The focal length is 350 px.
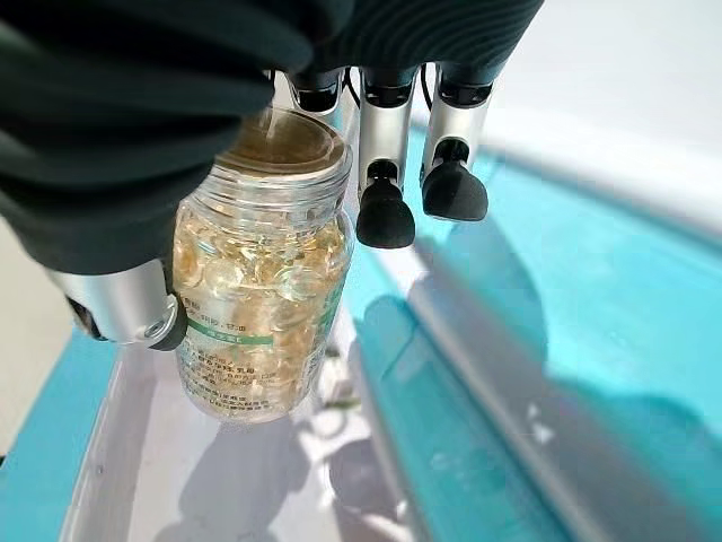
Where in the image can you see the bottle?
(264,293)

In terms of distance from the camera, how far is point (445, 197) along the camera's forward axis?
0.09 m
